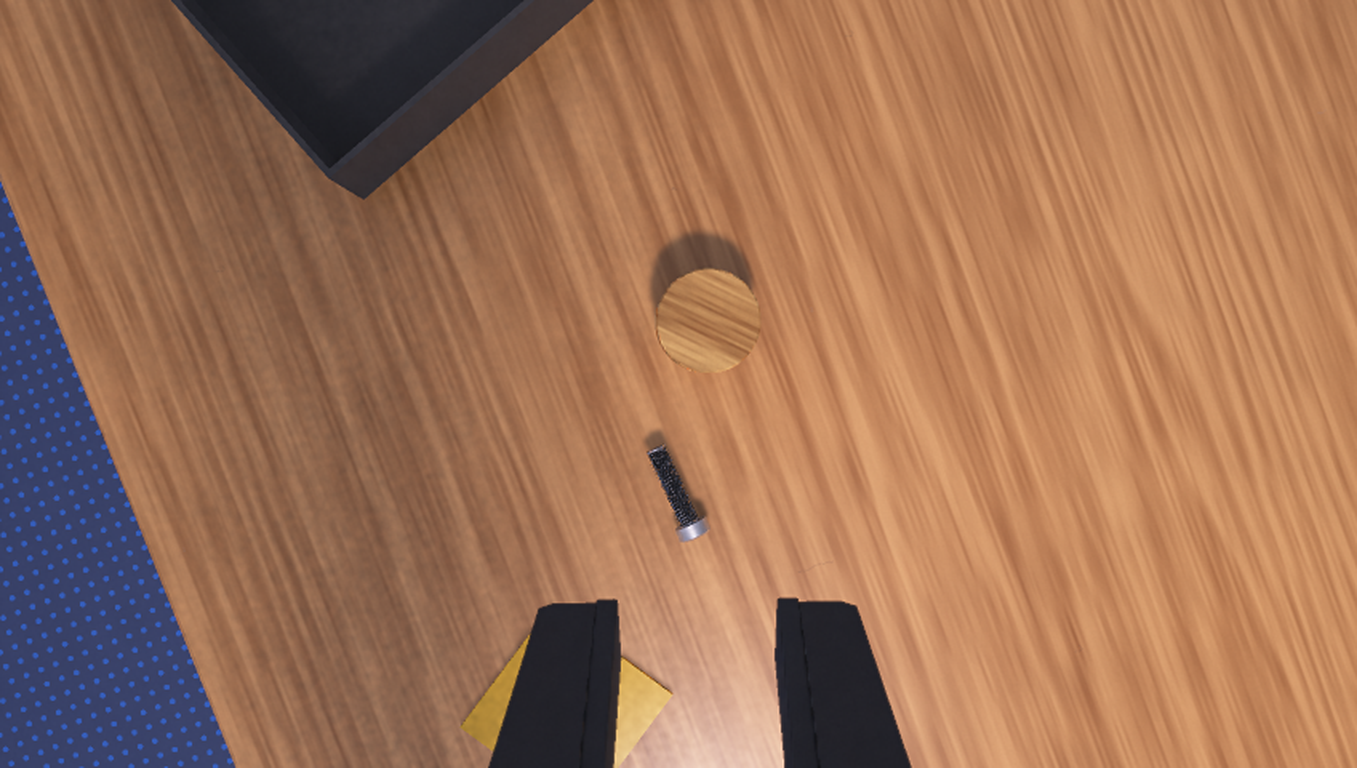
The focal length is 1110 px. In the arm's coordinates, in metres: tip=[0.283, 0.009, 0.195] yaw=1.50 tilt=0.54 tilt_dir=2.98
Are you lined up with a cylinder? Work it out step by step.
Cylinder: pixel (708, 320)
Going straight down, the gripper lands at: (652, 443)
Offset right in the image ≈ 0.019 m
Offset up in the image ≈ 0.044 m
Image right, in the arm's axes = (cos(yaw), sin(yaw)) = (cos(1.50), sin(1.50)) = (0.071, 0.997)
Image up, in the arm's axes = (-sin(yaw), cos(yaw)) = (-0.997, 0.071)
Move = offset right · image right + offset up · image up = 0.019 · (0.071, 0.997) + 0.044 · (-0.997, 0.071) = (-0.043, 0.022) m
New position = tip + move = (0.283, 0.009) + (-0.043, 0.022) = (0.240, 0.031) m
Distance to move = √((-0.043)² + 0.022²) = 0.048 m
Lined up (within 0.02 m)? 0.048 ≥ 0.02, so no
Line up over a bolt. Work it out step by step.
Bolt: pixel (677, 496)
Going straight down, the gripper lands at: (652, 443)
Offset right in the image ≈ 0.008 m
Offset up in the image ≈ -0.018 m
Image right, in the arm's axes = (cos(yaw), sin(yaw)) = (cos(1.50), sin(1.50)) = (0.071, 0.997)
Image up, in the arm's axes = (-sin(yaw), cos(yaw)) = (-0.997, 0.071)
Move = offset right · image right + offset up · image up = 0.008 · (0.071, 0.997) + (-0.018) · (-0.997, 0.071) = (0.019, 0.007) m
New position = tip + move = (0.283, 0.009) + (0.019, 0.007) = (0.302, 0.016) m
Distance to move = √(0.019² + 0.007²) = 0.02025 m
Lined up to begin with (within 0.02 m)? 0.02025 ≥ 0.02, so no
